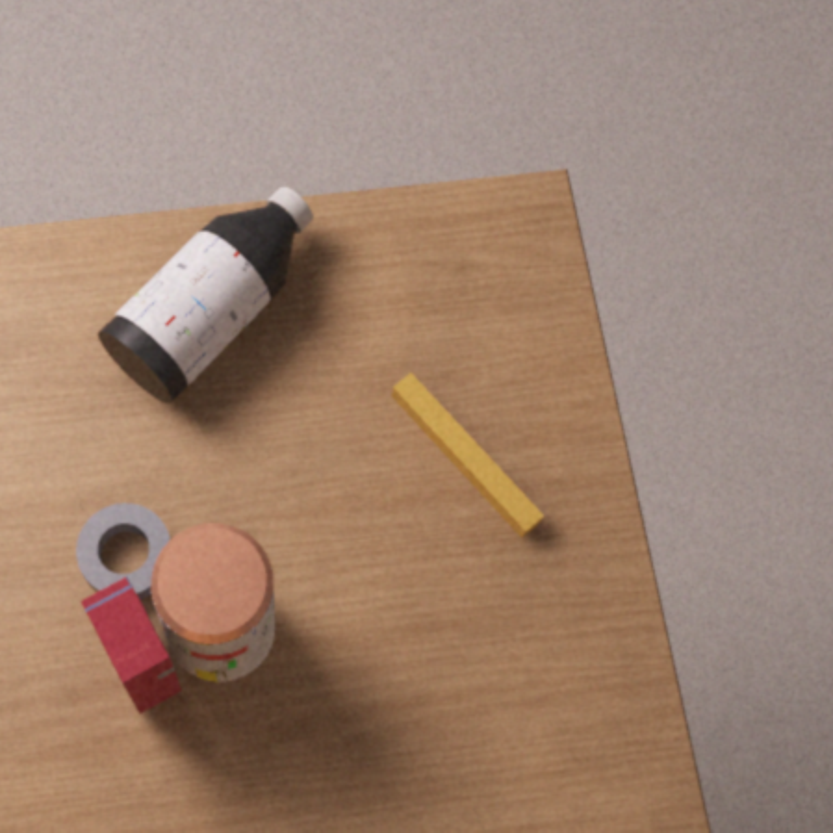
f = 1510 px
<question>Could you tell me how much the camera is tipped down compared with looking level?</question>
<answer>approx. 70 degrees</answer>
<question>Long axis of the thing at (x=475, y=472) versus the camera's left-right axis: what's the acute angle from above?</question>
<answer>approx. 48 degrees</answer>
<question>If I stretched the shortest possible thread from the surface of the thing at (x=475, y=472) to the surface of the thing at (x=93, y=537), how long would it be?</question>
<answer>approx. 17 cm</answer>
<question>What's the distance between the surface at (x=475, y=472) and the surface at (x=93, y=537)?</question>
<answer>approx. 24 cm</answer>
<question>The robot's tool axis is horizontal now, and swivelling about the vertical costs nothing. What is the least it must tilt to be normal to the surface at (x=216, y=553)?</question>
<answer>approx. 90 degrees</answer>
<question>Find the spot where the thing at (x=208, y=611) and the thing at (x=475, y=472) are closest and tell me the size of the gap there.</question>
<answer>approx. 15 cm</answer>
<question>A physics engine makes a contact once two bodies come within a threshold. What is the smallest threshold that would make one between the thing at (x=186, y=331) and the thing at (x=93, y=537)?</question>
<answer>approx. 7 cm</answer>
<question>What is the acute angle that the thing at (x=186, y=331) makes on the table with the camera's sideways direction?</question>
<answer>approx. 50 degrees</answer>
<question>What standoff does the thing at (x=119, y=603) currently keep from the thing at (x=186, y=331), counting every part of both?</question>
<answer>approx. 13 cm</answer>
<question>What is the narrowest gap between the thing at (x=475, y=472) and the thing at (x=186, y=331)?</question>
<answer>approx. 10 cm</answer>
